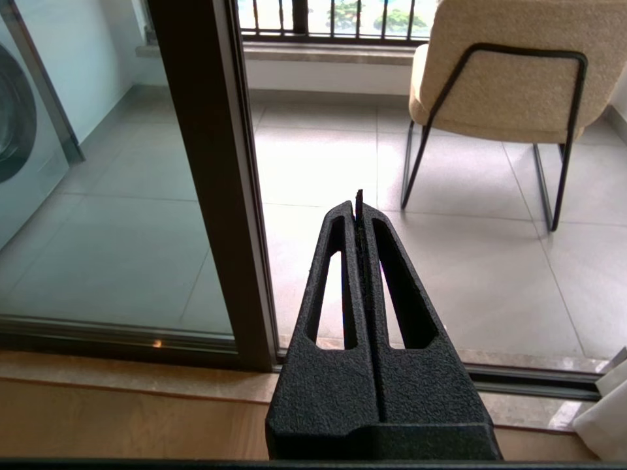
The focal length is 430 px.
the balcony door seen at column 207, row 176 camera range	0.73 m
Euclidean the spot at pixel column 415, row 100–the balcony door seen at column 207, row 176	1.07 m
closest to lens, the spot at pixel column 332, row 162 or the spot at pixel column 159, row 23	the spot at pixel column 159, row 23
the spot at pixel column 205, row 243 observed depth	0.87 m
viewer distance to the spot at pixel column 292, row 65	2.25 m
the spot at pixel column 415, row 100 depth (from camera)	1.56 m
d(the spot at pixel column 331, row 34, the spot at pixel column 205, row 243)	1.75 m
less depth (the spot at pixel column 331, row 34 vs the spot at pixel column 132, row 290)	the spot at pixel column 132, row 290
